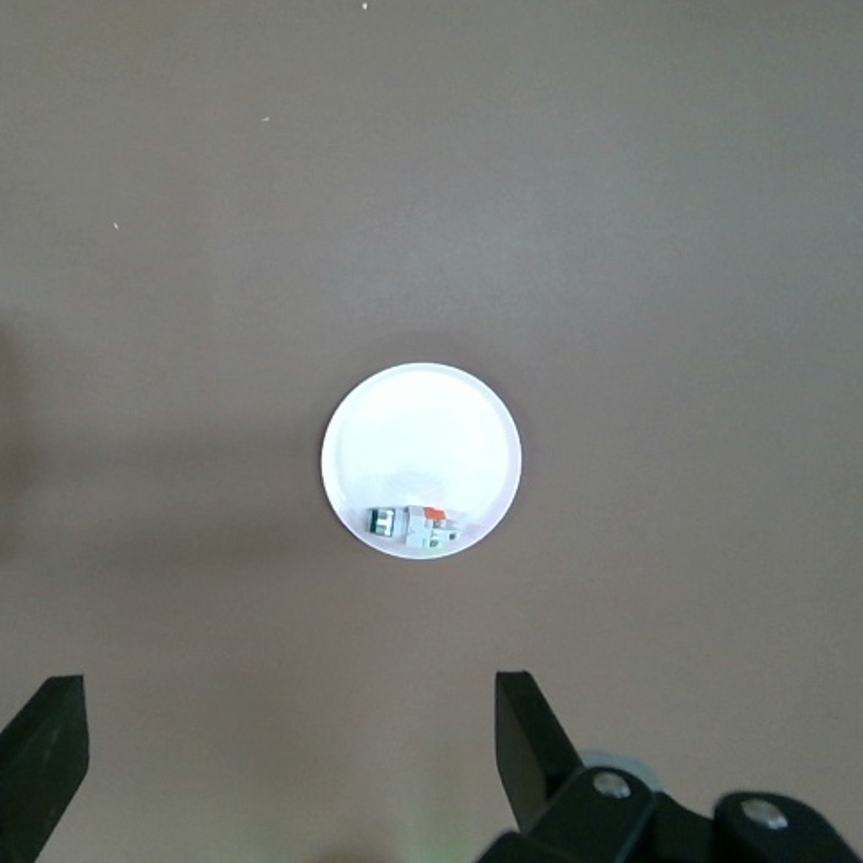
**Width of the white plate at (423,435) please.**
around 18.6cm

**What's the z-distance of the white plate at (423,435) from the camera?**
around 65.8cm

